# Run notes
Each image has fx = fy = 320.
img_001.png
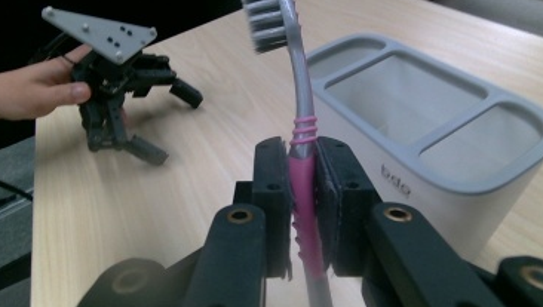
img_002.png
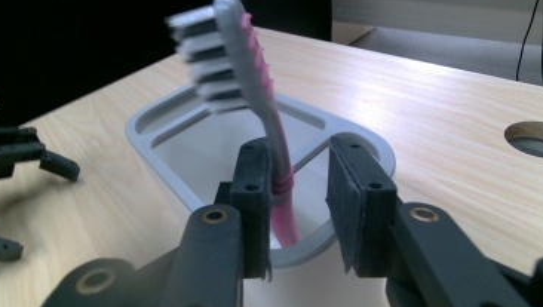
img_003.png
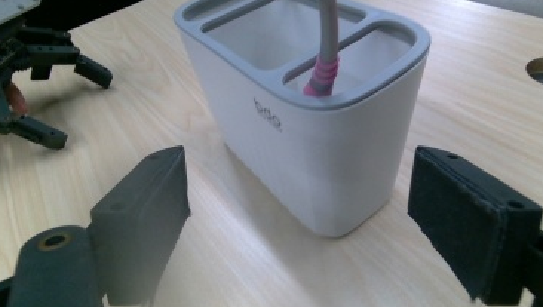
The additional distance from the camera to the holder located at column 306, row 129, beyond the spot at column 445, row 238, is 0.052 m.
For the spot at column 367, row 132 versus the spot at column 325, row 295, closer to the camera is the spot at column 367, row 132.
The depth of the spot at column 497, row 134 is 0.241 m.
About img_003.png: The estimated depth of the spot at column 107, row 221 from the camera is 0.063 m.
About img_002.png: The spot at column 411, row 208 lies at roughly 0.072 m from the camera.
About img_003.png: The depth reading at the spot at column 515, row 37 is 0.321 m.
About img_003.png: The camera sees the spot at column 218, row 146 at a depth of 0.276 m.
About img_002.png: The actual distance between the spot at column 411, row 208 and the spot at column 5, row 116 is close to 1.107 m.
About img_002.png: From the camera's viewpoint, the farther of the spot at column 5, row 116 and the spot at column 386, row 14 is the spot at column 386, row 14.
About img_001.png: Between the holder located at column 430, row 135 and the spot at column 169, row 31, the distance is 1.029 m.
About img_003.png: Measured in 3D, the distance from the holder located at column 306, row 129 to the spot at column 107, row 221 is 0.086 m.
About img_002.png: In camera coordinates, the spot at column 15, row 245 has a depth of 0.264 m.
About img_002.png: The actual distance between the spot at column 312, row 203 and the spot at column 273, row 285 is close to 0.100 m.
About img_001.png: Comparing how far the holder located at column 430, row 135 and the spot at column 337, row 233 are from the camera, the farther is the holder located at column 430, row 135.
